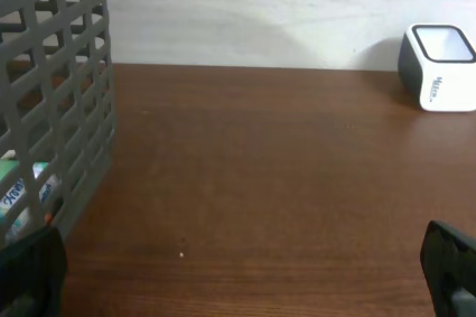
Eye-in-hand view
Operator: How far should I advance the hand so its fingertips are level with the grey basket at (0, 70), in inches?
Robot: About 3.8 in
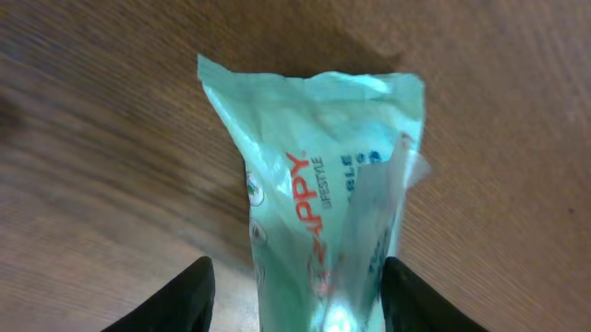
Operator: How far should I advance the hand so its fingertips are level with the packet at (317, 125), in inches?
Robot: About 0.7 in
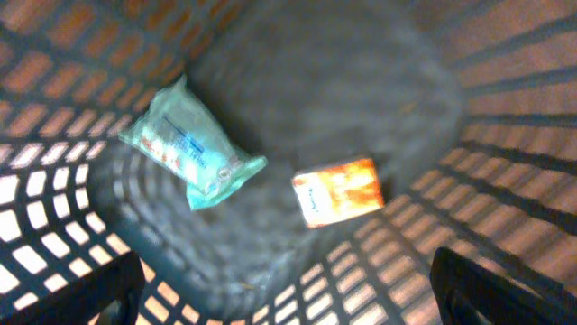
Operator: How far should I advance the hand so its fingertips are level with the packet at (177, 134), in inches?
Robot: About 6.8 in
